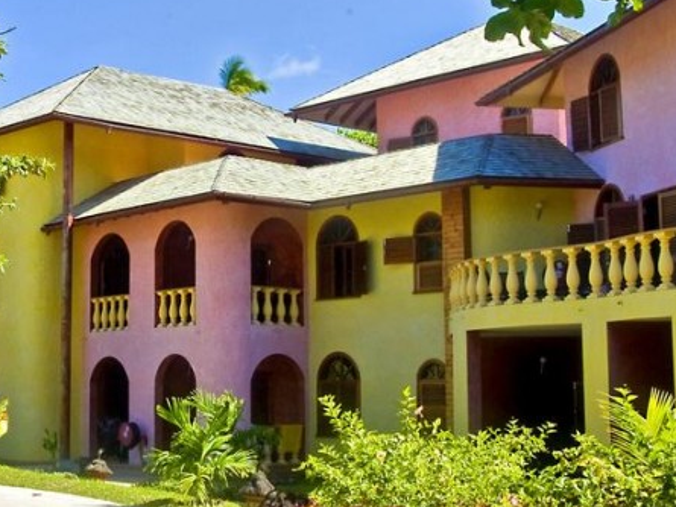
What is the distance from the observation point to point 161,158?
28.1 metres

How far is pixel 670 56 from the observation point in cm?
1967

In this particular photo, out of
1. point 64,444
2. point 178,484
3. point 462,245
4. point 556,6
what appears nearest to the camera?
point 556,6

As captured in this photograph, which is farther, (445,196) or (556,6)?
(445,196)

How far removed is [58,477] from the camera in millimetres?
20939

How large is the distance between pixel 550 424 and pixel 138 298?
13.9 m

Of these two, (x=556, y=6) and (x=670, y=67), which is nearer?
(x=556, y=6)

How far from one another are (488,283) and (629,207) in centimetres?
234

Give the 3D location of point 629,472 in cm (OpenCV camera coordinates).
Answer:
(206, 157, 987)

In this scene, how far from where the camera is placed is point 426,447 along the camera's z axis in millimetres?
11895

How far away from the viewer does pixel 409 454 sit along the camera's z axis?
11.7 m

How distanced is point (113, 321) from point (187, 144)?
4.38 m

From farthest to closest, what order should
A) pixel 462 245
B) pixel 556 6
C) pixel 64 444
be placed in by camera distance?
pixel 64 444 > pixel 462 245 > pixel 556 6

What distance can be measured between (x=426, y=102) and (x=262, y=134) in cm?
379

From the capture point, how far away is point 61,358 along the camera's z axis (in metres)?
26.1

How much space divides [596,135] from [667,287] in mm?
5872

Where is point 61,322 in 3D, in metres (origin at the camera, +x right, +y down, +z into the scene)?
(-5.53, 1.40, 25.84)

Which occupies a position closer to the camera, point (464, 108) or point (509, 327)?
point (509, 327)

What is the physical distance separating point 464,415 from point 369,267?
4.15m

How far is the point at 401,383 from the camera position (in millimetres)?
22799

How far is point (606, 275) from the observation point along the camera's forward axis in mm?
18836

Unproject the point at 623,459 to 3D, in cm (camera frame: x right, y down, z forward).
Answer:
(204, 149, 998)

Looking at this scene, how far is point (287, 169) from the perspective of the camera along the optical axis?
82.9 ft
